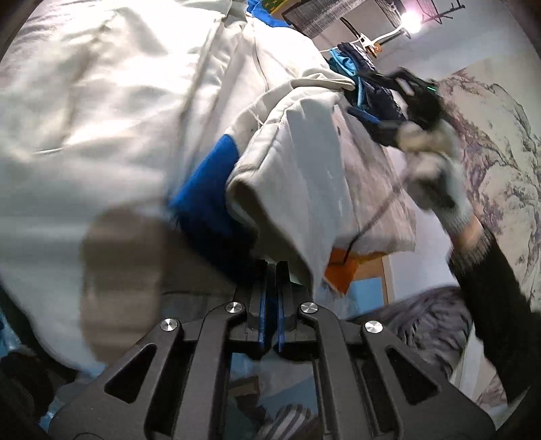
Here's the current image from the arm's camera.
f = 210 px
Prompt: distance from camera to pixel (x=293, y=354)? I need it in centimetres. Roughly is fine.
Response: Somewhere near 6 centimetres.

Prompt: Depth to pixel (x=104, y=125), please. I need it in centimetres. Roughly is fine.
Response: Somewhere near 6 centimetres.

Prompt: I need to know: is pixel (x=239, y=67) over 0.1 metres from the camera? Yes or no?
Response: yes

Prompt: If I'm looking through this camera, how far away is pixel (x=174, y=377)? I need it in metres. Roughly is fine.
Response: That's 0.05 metres.

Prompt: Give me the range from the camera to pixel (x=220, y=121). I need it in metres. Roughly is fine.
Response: 0.12 metres.

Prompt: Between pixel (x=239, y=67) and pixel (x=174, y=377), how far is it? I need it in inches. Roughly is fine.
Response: It comes to 9 inches.

